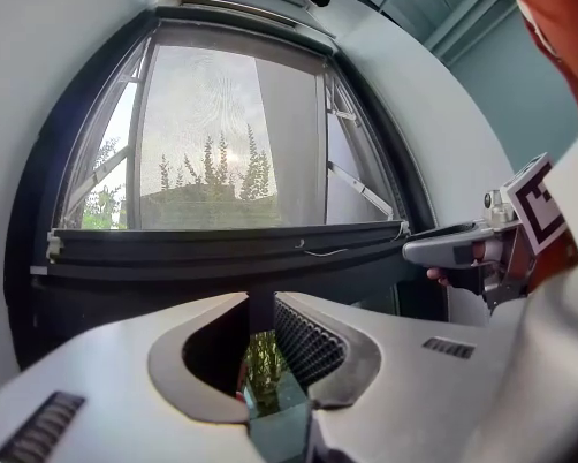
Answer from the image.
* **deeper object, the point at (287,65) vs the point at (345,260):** point at (287,65)
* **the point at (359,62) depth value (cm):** 48
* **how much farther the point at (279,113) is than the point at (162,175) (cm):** 14
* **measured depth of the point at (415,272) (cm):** 41
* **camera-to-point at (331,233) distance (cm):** 27
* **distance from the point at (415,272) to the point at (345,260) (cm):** 27
